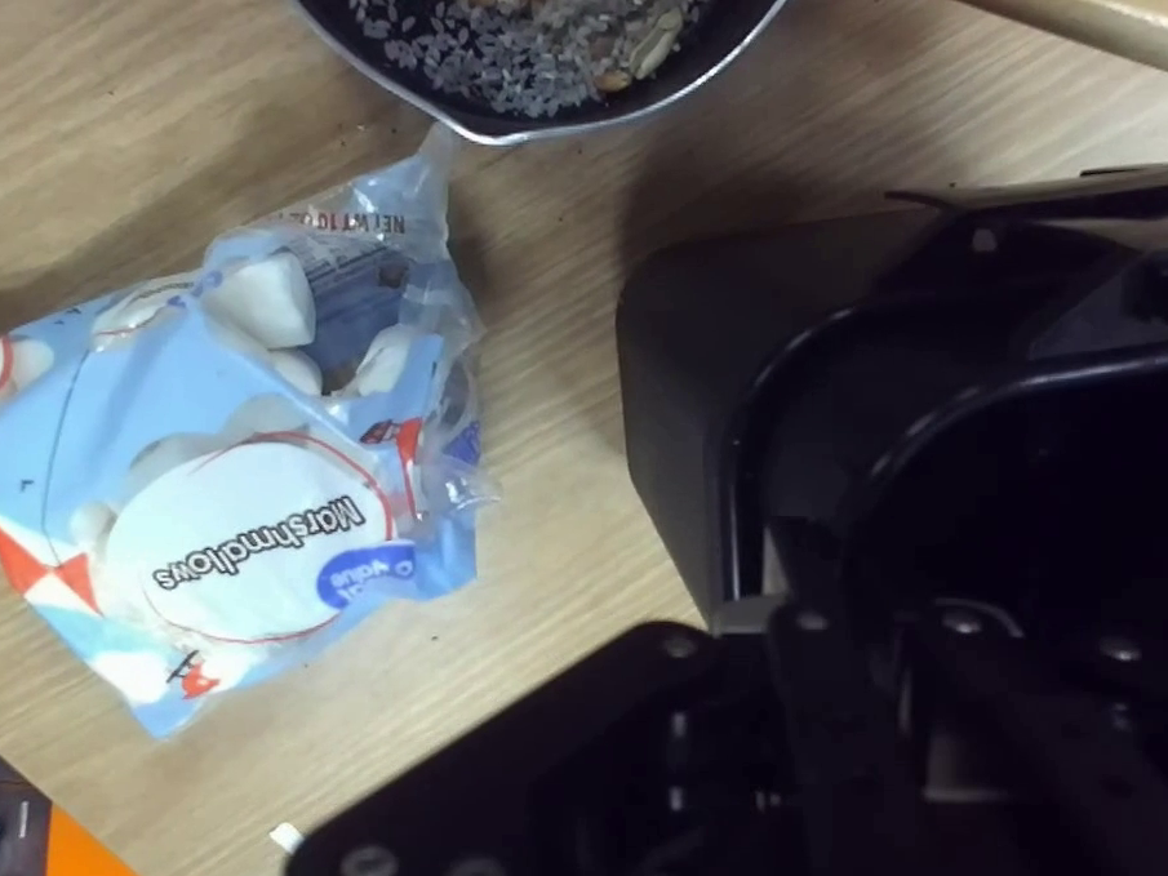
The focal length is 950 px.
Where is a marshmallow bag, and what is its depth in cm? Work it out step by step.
Position in the image: (256, 517)
Opposite edges: (157, 279), (318, 652)
Size in pixels = sqrt((318 - 157)^2 + (652 - 279)^2) = 406 px
Actual size: about 13.0 cm
Distance = focal length * actual size / size in pixels = 950 * 13.0 / 406 = 30.4 cm
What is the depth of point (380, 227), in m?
0.270
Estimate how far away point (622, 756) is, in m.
0.106
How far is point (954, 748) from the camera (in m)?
0.114
